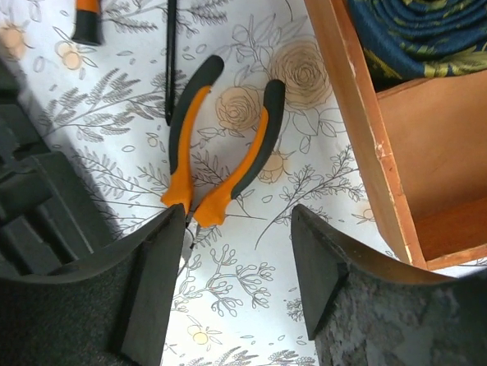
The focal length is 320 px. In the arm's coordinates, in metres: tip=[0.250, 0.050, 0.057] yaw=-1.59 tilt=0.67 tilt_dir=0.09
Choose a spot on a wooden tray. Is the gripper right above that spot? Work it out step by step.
Wooden tray: at (424, 135)
Spot straight below the gripper: (243, 192)
Gap right in the picture ≈ 0.102 m
Gap up in the picture ≈ 0.032 m
Picture right, in the arm's axes = (cos(yaw), sin(yaw)) = (cos(-1.59), sin(-1.59)) = (-0.019, -1.000)
Picture up, in the arm's axes = (-sin(yaw), cos(yaw)) = (1.000, -0.019)
Move = gap right * picture right + gap up * picture up = 0.102 * (-0.019, -1.000) + 0.032 * (1.000, -0.019) = (0.030, -0.103) m
Target = tip + move = (0.250, 0.050) + (0.030, -0.103) = (0.280, -0.053) m
Distance to move = sqrt(0.030^2 + (-0.103)^2) = 0.107 m
Lined up (within 0.02 m)? 0.107 >= 0.02, so no
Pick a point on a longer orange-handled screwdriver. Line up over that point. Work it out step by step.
Longer orange-handled screwdriver: at (86, 34)
Spot straight below the gripper: (243, 192)
Gap right in the picture ≈ -0.086 m
Gap up in the picture ≈ 0.087 m
Picture right, in the arm's axes = (cos(yaw), sin(yaw)) = (cos(-1.59), sin(-1.59)) = (-0.019, -1.000)
Picture up, in the arm's axes = (-sin(yaw), cos(yaw)) = (1.000, -0.019)
Move = gap right * picture right + gap up * picture up = -0.086 * (-0.019, -1.000) + 0.087 * (1.000, -0.019) = (0.089, 0.084) m
Target = tip + move = (0.250, 0.050) + (0.089, 0.084) = (0.339, 0.134) m
Distance to move = sqrt(0.089^2 + 0.084^2) = 0.122 m
Lined up before moving (within 0.02 m)? 0.122 >= 0.02, so no
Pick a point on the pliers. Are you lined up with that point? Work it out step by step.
Pliers: at (209, 214)
Spot straight below the gripper: (243, 192)
Gap right in the picture ≈ -0.020 m
Gap up in the picture ≈ -0.012 m
Picture right, in the arm's axes = (cos(yaw), sin(yaw)) = (cos(-1.59), sin(-1.59)) = (-0.019, -1.000)
Picture up, in the arm's axes = (-sin(yaw), cos(yaw)) = (1.000, -0.019)
Move = gap right * picture right + gap up * picture up = -0.020 * (-0.019, -1.000) + (-0.012) * (1.000, -0.019) = (-0.012, 0.020) m
Target = tip + move = (0.250, 0.050) + (-0.012, 0.020) = (0.238, 0.070) m
Distance to move = sqrt((-0.012)^2 + 0.020^2) = 0.023 m
Lined up (within 0.02 m)? 0.023 >= 0.02, so no
